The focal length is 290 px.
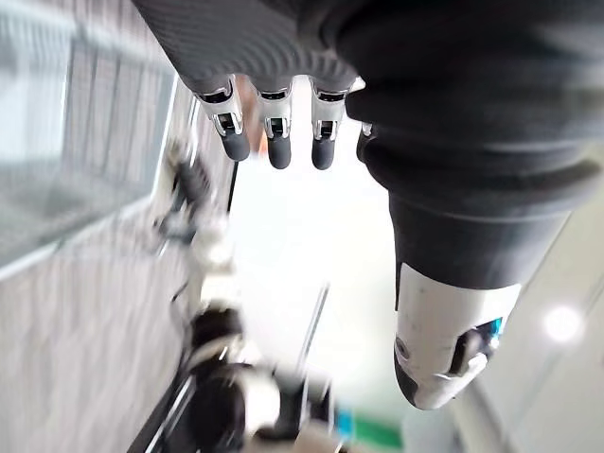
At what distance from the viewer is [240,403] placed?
279 millimetres

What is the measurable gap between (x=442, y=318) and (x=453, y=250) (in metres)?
0.03

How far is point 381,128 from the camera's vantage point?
65mm

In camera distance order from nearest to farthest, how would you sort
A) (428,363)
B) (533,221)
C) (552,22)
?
(552,22)
(533,221)
(428,363)

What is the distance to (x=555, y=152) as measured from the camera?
5.5 cm

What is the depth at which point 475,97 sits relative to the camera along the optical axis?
0.162ft

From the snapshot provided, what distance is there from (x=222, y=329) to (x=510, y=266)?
34.4 centimetres

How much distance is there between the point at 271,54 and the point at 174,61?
3.6cm

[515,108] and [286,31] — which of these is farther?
[286,31]

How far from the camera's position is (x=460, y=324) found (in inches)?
3.44

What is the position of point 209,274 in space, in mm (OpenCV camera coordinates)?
(-127, 67, 396)

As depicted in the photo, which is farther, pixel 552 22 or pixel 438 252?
pixel 438 252

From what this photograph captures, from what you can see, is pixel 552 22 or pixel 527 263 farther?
pixel 527 263

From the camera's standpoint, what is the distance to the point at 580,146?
0.05m

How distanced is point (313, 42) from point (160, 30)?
0.04 m

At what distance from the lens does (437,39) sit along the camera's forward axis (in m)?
0.05

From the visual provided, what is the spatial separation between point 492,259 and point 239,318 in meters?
0.36

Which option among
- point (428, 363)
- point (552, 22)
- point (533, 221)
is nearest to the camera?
point (552, 22)

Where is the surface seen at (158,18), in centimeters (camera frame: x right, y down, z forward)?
(-3.6, -5.3, 7.5)

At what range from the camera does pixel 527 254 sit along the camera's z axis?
0.07 metres

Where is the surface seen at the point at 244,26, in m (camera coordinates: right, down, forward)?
(-0.014, -0.049, 0.072)

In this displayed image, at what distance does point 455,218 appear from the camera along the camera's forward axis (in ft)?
0.22

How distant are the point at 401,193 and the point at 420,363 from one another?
71mm
